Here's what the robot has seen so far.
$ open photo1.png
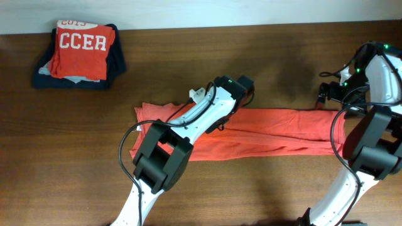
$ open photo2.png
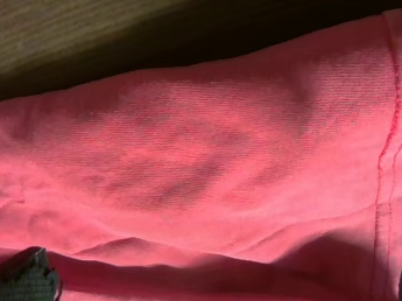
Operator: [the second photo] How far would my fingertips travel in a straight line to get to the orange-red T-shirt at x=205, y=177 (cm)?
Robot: 4.8 cm.
